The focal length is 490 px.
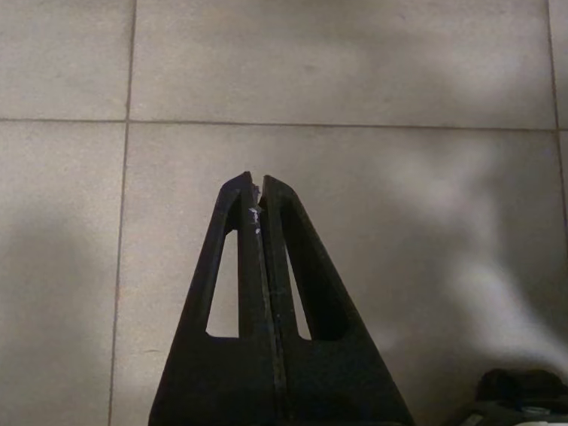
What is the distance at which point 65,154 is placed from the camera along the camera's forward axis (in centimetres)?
64.3

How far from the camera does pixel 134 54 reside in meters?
0.673

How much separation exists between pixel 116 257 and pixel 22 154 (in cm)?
19.6

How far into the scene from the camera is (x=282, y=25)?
70.3 centimetres

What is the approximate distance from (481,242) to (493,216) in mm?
39

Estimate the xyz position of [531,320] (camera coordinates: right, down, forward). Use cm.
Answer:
(31.5, 13.8, 68.6)

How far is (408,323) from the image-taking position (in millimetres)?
667

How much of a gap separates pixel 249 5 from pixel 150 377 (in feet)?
1.729

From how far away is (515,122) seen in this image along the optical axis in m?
0.721

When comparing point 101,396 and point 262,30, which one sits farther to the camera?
point 262,30

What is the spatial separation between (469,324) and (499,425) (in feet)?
0.873

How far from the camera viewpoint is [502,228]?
69.8 cm

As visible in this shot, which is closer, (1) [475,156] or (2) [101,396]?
(2) [101,396]

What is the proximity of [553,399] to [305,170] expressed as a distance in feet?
1.207

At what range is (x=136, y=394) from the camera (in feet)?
2.002

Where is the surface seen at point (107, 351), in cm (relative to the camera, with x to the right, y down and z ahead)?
(-22.9, 17.9, 61.4)

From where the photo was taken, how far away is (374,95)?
0.704 m

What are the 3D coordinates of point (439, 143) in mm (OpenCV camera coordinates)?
(207, -95, 705)

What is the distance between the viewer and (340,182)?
0.682 meters

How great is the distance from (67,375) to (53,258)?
153mm
